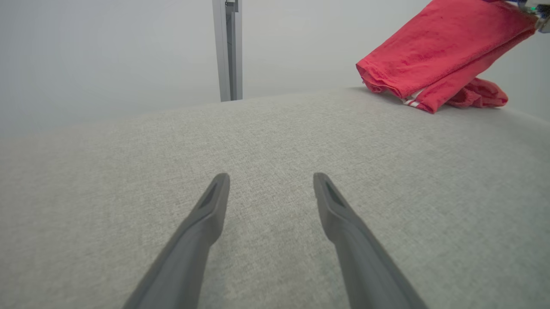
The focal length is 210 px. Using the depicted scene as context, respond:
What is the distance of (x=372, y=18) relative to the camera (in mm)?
673

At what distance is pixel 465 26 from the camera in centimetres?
27.3

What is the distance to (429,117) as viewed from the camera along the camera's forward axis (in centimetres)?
26.8

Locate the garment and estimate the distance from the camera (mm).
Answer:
(434, 60), 300 mm

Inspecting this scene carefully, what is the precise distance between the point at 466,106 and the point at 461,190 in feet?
0.801

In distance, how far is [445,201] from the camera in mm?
144

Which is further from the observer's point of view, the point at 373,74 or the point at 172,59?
the point at 172,59

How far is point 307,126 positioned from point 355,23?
62.3 centimetres

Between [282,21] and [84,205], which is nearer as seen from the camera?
[84,205]

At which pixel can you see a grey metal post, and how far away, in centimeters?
[227,47], 52.2 centimeters

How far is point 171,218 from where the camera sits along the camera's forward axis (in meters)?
0.122

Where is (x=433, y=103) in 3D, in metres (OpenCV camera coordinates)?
(0.208, -0.079, 0.274)

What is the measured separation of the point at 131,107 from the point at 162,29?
0.604 feet

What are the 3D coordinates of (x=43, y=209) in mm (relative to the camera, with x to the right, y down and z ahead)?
(-144, 29, 122)

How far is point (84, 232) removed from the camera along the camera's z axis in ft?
0.365

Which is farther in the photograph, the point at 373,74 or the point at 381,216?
the point at 373,74

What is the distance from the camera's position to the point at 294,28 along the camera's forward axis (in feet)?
1.872

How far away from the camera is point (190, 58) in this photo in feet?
1.586

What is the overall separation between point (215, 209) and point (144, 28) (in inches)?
19.84
